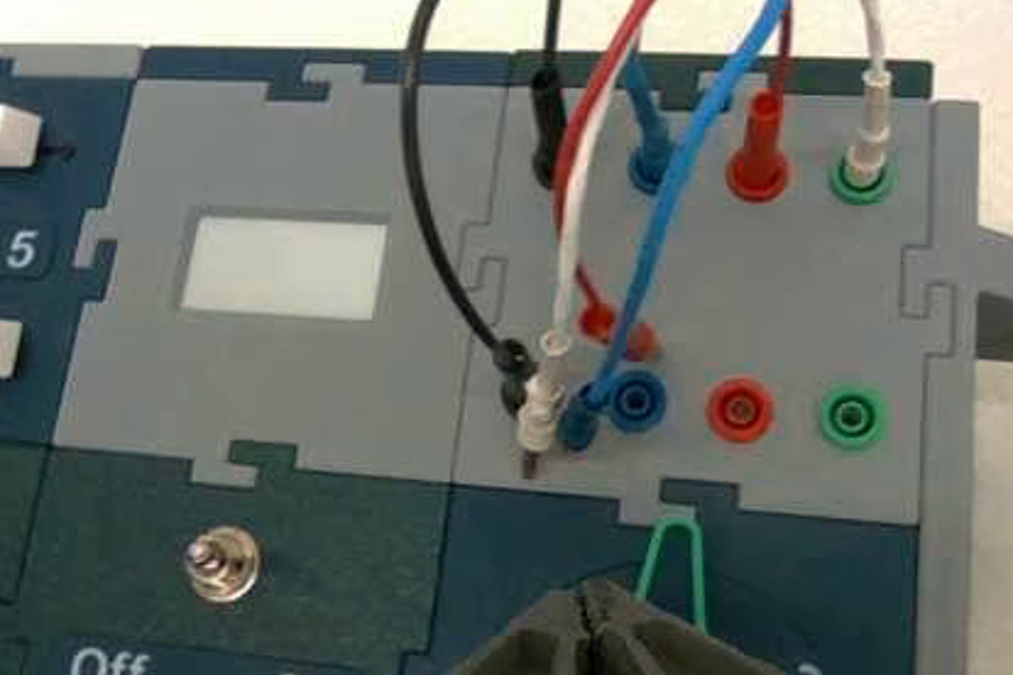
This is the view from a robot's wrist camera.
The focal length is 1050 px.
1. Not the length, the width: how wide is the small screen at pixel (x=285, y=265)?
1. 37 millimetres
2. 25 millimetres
2. 25 millimetres
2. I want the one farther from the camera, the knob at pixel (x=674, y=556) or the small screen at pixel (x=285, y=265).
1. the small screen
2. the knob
1. the small screen
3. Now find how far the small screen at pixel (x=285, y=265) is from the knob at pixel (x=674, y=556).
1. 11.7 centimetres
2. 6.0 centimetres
1. 11.7 centimetres
